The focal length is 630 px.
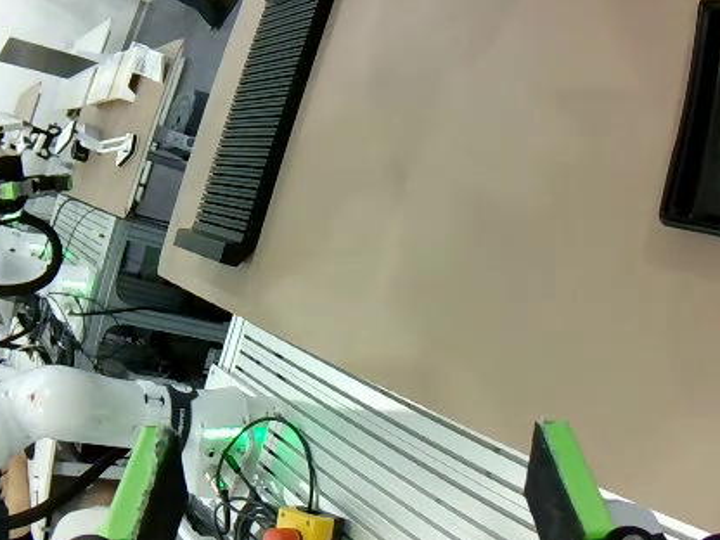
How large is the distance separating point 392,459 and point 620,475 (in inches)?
16.46

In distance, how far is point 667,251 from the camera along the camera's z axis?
43.0 centimetres

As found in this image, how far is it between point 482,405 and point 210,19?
11.667 feet

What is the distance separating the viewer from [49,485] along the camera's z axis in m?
1.93

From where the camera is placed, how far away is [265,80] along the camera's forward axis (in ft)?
3.02

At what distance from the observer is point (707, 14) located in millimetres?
405

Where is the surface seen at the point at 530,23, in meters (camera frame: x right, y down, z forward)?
(0.173, -0.247, 0.578)

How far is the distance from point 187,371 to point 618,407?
7.929 ft

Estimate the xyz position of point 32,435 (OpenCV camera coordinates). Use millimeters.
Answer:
(-472, 242, 793)

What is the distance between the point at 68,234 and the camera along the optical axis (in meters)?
2.32

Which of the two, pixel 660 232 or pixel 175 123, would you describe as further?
pixel 175 123

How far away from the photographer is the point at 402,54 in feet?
2.37

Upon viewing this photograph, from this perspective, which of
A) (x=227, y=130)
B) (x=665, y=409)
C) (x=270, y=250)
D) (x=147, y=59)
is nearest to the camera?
(x=665, y=409)

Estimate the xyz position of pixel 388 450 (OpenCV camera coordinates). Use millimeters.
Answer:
(39, 239, 801)

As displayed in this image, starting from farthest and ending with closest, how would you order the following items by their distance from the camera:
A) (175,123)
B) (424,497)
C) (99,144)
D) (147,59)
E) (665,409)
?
(175,123), (99,144), (147,59), (424,497), (665,409)

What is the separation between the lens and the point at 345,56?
0.81m

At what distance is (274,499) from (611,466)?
66.3 cm

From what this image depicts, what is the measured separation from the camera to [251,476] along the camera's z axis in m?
1.00

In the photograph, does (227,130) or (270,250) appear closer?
(270,250)

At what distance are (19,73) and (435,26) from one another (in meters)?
4.54

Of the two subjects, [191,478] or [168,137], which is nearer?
[191,478]

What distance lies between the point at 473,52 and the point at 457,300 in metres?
0.27

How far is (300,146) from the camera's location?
843 mm
